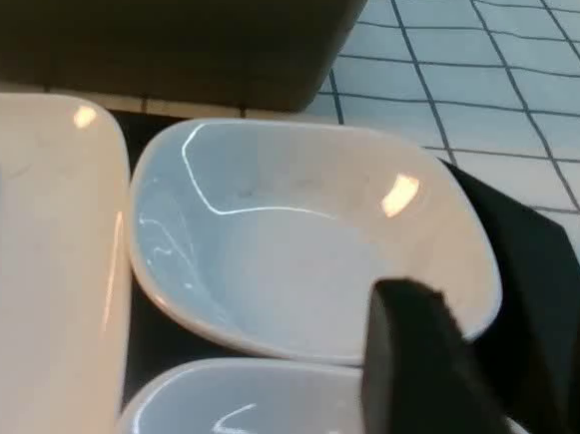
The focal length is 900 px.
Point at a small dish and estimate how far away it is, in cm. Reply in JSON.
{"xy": [288, 213], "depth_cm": 37.6}
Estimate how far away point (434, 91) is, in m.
0.48
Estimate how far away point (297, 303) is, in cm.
33.5
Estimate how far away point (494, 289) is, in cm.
30.9
